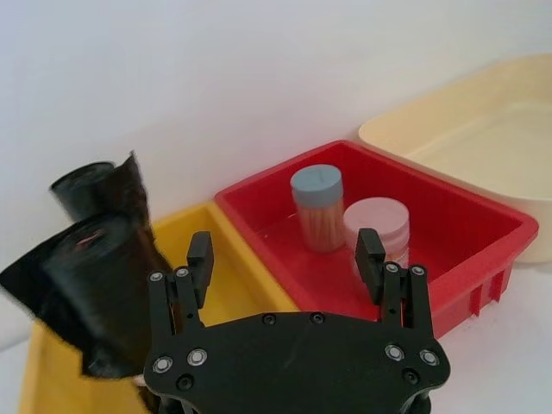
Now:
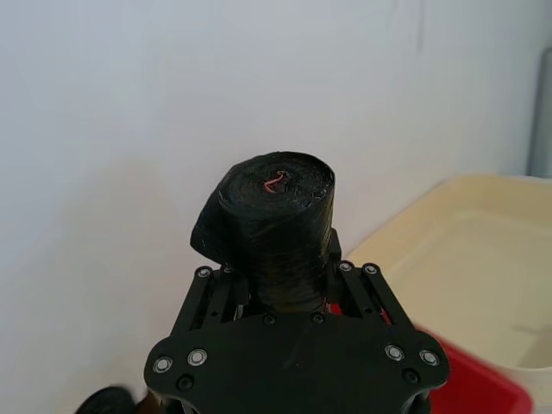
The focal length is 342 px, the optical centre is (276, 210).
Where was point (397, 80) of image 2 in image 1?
out of view
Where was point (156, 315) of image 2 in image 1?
[150, 133]
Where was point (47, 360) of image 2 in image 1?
[44, 149]
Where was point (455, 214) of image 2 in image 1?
[501, 106]
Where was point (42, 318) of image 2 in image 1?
[37, 103]
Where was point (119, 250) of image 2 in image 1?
[111, 49]
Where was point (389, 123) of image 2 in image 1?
out of view
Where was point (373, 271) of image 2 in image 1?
on the gripper
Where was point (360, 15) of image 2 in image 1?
out of view
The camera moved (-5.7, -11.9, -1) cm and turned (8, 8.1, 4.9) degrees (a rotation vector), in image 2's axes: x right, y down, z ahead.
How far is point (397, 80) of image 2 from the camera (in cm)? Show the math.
Match in image 1: out of view, so can't triangulate
Depth ≈ 46.9 cm
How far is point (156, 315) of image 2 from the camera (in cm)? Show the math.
Match in image 1: (150, 133)
Lens distortion: small
With the camera's turn undone = (150, 133) rotated by (-8, -8.1, -4.9) degrees = (90, 192)
Shift in y = 192 − 315 = -123 px
Pixels from centre = 192 − 210 = -18 px
Depth = (focal length × move down − pixels from centre × move ahead) ÷ shift = (342 × (-11.9) − (-18) × (-1)) ÷ (-123) = (-4069.8 − 18) ÷ (-123) = -4087.8 ÷ (-123) = 33.2 cm
